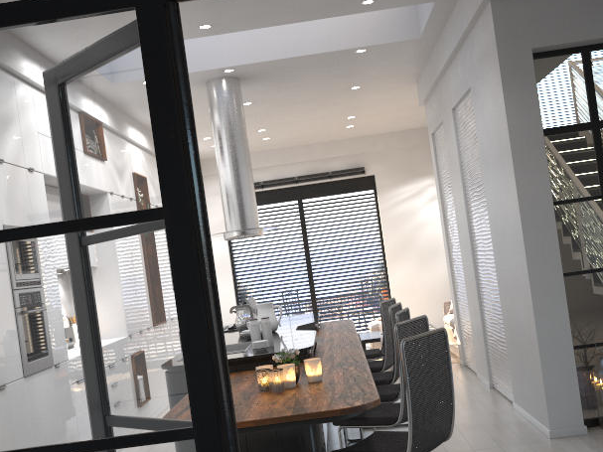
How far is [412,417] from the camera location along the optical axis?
4.25 m

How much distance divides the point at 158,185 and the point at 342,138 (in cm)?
1255

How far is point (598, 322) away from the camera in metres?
6.31

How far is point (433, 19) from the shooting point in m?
7.61

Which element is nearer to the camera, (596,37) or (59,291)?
(59,291)

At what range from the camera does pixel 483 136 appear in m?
7.12

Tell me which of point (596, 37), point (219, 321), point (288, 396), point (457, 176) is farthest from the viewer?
point (457, 176)

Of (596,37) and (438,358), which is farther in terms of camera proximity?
(596,37)

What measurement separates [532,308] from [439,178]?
4.23 meters

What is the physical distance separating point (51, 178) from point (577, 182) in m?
5.00

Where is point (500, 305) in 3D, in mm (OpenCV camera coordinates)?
(1688, 677, 7502)

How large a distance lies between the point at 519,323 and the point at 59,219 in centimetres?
519

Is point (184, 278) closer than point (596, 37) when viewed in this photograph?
Yes

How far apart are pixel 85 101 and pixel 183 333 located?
58 cm

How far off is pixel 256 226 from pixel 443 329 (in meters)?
4.34

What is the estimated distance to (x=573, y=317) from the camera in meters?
6.31

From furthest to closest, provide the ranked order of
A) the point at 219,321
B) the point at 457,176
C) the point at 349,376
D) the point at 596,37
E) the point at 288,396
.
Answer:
the point at 457,176 > the point at 596,37 > the point at 349,376 > the point at 288,396 > the point at 219,321

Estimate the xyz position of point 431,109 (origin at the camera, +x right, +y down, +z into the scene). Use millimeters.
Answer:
(1455, -1298, 9944)

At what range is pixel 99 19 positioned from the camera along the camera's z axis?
2.06m

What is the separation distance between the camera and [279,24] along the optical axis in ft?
23.2

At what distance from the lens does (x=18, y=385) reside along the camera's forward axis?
2036 mm

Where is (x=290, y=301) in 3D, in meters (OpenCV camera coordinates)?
(-0.19, 1.27, 14.76)

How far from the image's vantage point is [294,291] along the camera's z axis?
1493 centimetres
